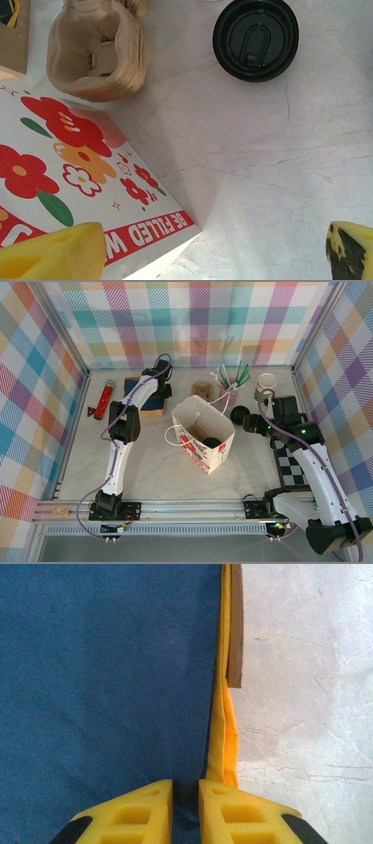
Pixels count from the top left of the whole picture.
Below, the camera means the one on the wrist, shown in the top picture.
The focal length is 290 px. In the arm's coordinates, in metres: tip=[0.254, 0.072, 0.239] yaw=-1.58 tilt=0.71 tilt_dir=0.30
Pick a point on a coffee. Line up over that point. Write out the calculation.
Coffee: at (255, 37)
Going straight down, the gripper lands at: (268, 203)
Gap right in the image ~ -0.002 m
Gap up in the image ~ 0.179 m
Image right, in the arm's axes = (cos(yaw), sin(yaw)) = (cos(-1.58), sin(-1.58)) = (-0.009, -1.000)
Image up, in the arm's axes = (-sin(yaw), cos(yaw)) = (1.000, -0.009)
Move = gap right * image right + gap up * image up = -0.002 * (-0.009, -1.000) + 0.179 * (1.000, -0.009) = (0.179, 0.000) m
New position = tip + move = (0.254, 0.072) + (0.179, 0.000) = (0.433, 0.072) m
Length of the move = sqrt(0.179**2 + 0.000**2) = 0.179 m
Already lined up (within 0.02 m)? 0.179 >= 0.02, so no
